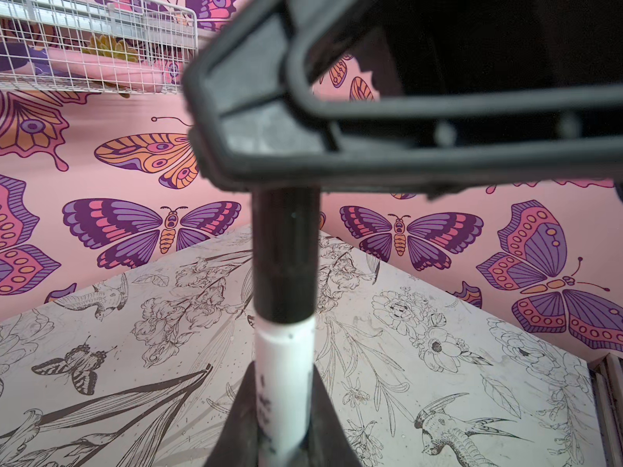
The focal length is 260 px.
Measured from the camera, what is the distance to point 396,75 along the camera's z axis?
7.9cm

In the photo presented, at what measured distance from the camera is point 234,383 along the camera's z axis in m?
0.348

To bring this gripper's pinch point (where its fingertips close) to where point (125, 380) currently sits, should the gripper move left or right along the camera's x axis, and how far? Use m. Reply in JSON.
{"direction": "left", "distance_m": 0.231}

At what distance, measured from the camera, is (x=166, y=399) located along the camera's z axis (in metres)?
0.313

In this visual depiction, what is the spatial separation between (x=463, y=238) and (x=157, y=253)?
0.666 m

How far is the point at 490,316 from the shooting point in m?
0.566

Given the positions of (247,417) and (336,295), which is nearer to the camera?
(247,417)

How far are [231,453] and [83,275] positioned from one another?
553mm

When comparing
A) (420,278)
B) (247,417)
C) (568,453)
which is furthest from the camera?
(420,278)

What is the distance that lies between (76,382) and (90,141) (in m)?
0.332

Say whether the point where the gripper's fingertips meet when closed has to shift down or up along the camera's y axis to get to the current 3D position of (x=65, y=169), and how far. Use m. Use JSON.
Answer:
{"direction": "up", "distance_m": 0.143}

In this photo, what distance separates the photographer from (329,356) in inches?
16.35

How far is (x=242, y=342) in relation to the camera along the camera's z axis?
404mm

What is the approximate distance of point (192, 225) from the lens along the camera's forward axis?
0.588 meters

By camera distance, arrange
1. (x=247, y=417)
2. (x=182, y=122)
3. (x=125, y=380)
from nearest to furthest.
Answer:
(x=247, y=417) < (x=125, y=380) < (x=182, y=122)

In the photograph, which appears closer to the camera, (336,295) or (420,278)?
(336,295)

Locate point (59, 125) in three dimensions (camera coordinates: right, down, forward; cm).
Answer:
(-37.3, -15.0, 34.4)

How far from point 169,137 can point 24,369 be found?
1.304 ft

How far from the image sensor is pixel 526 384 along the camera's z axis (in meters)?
0.446

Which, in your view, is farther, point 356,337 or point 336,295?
point 336,295

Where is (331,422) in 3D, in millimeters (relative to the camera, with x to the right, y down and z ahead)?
(4, 41, 62)

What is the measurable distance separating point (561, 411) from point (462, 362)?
121 millimetres

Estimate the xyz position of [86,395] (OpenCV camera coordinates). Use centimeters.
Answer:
(-27.7, 18.7, 29.6)

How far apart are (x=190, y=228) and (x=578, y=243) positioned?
0.745m

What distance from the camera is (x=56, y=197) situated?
1.205 ft

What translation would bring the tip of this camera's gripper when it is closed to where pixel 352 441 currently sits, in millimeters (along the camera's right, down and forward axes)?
(59, 180, 228)

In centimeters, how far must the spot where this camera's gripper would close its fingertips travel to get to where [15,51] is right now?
31.9
